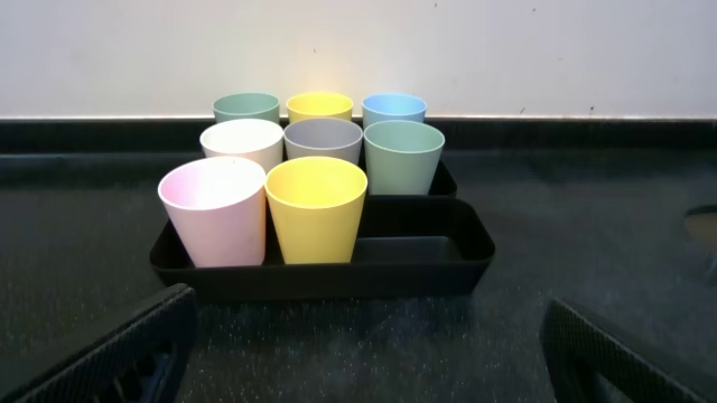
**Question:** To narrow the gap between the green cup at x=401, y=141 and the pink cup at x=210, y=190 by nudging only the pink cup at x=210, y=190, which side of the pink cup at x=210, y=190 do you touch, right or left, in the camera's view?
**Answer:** Left.

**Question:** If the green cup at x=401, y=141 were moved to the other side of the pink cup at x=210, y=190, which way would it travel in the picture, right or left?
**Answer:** Left.

